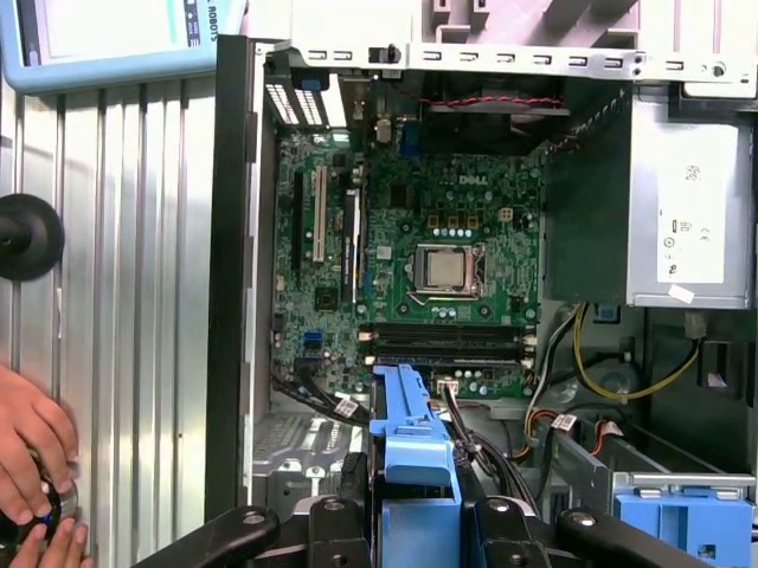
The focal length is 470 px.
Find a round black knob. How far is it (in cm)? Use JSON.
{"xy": [24, 237], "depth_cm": 43.1}
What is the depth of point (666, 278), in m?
0.294
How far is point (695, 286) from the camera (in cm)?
29.4
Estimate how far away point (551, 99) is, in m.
0.295
